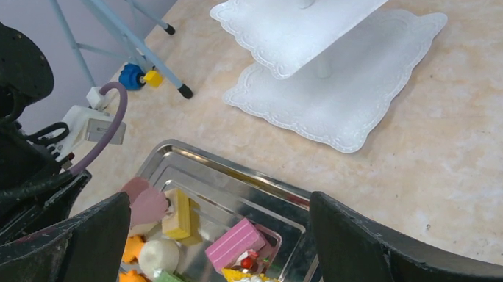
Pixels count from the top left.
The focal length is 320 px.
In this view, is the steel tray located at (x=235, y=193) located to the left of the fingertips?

no

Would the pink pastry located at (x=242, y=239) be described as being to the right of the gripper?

yes

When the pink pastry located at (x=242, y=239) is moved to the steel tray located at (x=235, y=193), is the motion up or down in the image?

up

